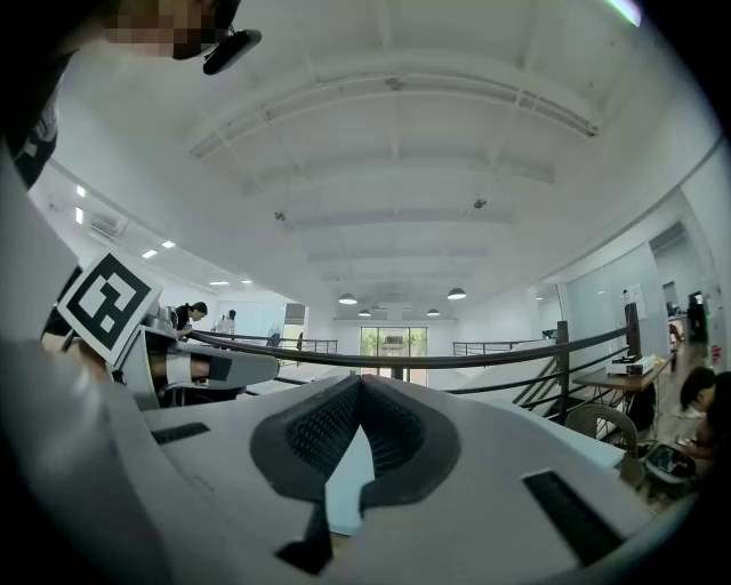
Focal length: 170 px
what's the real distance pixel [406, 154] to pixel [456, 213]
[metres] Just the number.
1.89
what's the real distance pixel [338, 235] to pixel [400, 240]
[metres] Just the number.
1.66
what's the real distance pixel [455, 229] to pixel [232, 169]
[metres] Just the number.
4.89
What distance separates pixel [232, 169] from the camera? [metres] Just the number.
2.20
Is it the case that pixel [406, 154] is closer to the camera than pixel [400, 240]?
yep
